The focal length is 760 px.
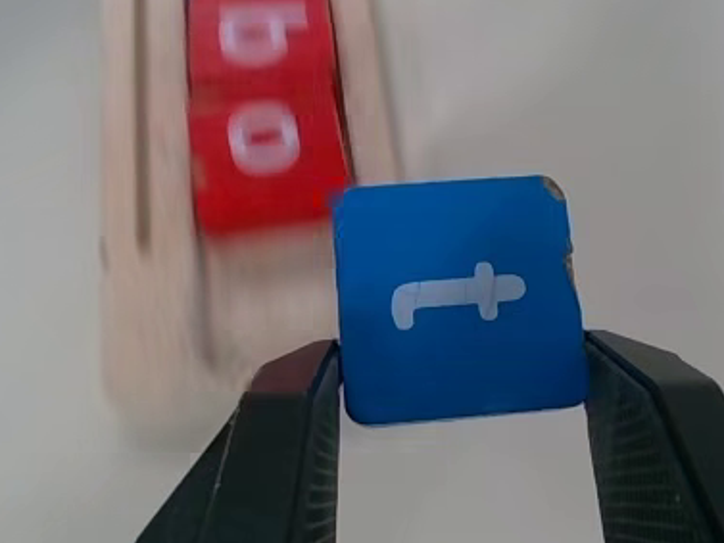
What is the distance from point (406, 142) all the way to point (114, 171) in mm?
58

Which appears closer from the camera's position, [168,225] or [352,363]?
[352,363]

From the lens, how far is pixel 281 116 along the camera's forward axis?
14.7 centimetres

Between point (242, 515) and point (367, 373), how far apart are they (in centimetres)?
3.3

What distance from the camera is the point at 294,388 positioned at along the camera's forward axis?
7.9 cm

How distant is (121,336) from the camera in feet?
0.450

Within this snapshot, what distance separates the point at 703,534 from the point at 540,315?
39 mm

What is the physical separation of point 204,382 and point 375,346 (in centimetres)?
5.1

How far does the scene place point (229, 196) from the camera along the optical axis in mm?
140

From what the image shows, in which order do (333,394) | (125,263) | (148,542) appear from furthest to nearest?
(125,263), (333,394), (148,542)

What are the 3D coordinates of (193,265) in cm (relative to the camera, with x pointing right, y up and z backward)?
(-3.0, 0.1, -13.9)

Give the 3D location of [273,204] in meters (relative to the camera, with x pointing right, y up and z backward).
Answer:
(-0.016, 0.012, -0.139)

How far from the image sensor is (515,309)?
0.309 ft

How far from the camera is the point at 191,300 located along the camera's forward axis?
0.137 meters

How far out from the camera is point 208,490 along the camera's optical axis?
0.069 metres

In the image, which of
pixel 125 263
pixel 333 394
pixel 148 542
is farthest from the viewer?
pixel 125 263

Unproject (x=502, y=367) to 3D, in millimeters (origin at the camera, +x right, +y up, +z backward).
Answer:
(17, -12, -93)

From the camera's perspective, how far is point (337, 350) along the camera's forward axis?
0.311 feet

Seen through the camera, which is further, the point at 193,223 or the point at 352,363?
the point at 193,223

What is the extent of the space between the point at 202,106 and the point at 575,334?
8.8 cm

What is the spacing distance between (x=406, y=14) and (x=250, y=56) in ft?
0.137

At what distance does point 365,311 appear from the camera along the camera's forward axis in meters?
0.095
